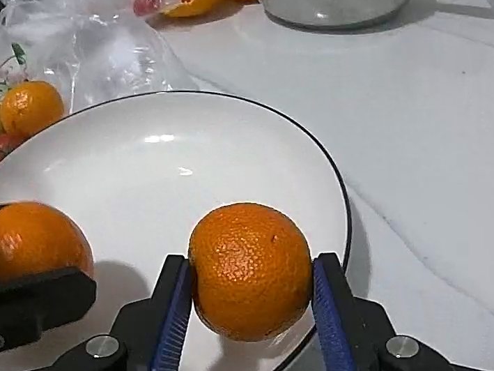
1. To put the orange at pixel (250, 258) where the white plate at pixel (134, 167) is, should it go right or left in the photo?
left
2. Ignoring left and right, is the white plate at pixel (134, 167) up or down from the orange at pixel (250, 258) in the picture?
up
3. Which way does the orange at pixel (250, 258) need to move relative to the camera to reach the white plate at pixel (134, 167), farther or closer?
farther
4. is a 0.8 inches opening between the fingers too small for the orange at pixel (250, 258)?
yep
